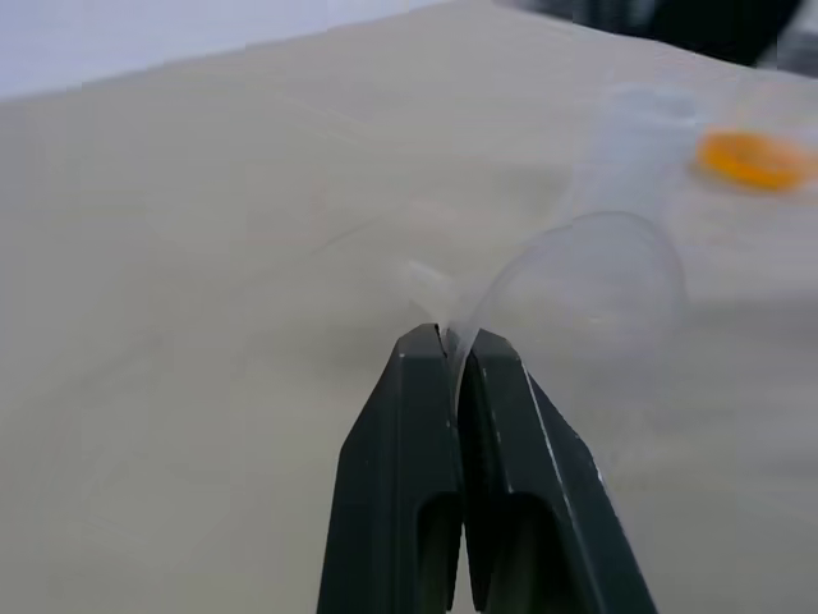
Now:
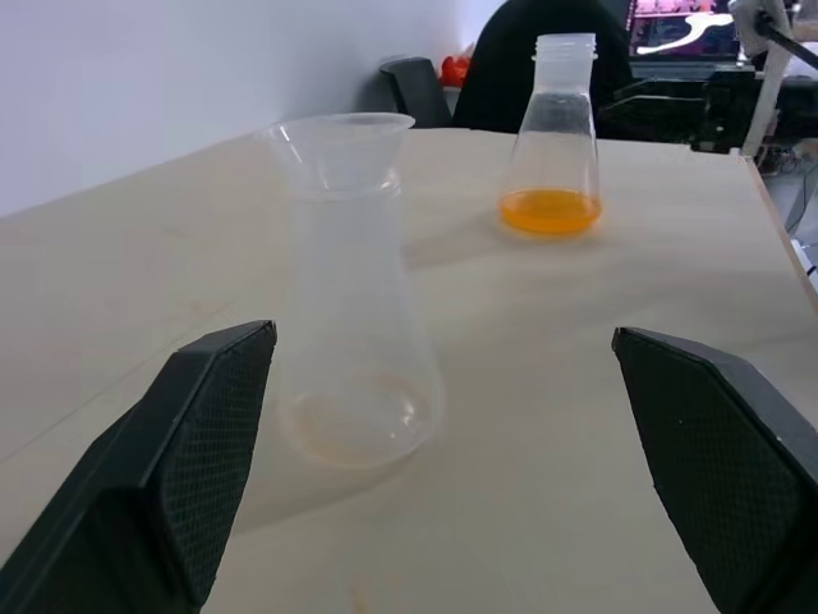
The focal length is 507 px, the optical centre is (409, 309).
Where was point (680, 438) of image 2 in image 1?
on the gripper
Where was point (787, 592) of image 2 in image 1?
on the gripper
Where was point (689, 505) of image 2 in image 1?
on the gripper
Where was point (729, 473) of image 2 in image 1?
on the gripper
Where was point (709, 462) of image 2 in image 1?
on the gripper
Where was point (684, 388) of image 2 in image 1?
on the gripper
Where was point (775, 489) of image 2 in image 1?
on the gripper
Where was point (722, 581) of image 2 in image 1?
on the gripper
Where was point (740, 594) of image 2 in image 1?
on the gripper
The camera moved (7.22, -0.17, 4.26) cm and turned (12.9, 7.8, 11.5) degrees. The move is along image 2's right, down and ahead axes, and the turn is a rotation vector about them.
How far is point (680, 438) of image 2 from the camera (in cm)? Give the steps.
Same point in image 1: it moves with the camera, so can't triangulate
Depth by eye: about 7.9 cm
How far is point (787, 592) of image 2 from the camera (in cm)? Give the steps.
Same point in image 1: it moves with the camera, so can't triangulate
Depth by eye: about 6.0 cm
